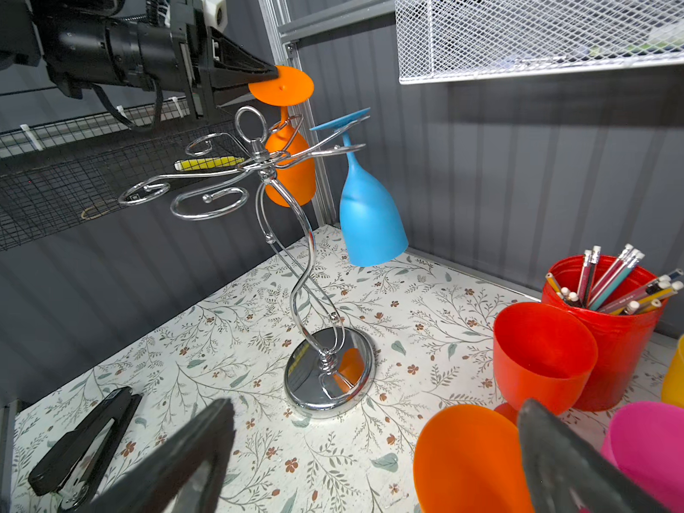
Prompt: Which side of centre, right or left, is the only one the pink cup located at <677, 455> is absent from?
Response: left

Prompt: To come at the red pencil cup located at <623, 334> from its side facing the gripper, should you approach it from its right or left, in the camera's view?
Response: left

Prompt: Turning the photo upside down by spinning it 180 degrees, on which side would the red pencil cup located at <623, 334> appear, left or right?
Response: left

